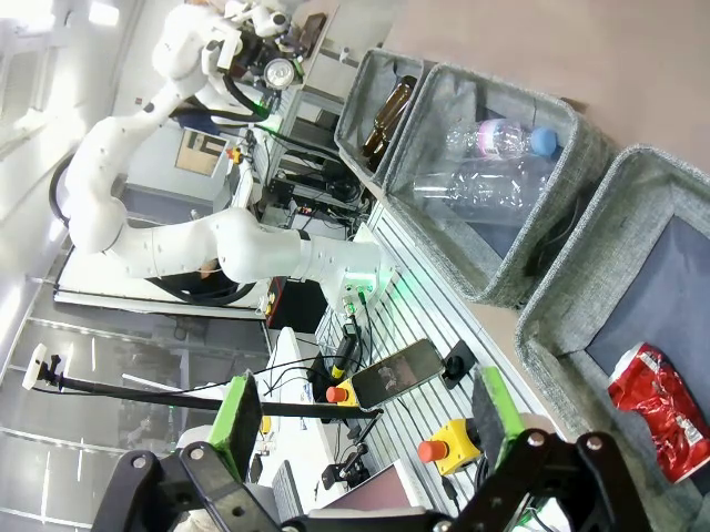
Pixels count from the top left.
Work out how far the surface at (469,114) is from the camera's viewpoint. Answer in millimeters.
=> The depth is 541 millimeters.
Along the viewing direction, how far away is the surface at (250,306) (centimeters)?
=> Estimated at 383.8 centimeters.
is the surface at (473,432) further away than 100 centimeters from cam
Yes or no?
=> No
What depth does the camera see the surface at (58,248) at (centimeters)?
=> It's about 340.8 centimeters away.
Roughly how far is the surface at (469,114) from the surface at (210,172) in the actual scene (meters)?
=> approx 2.978 meters
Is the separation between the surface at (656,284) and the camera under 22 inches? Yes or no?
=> Yes
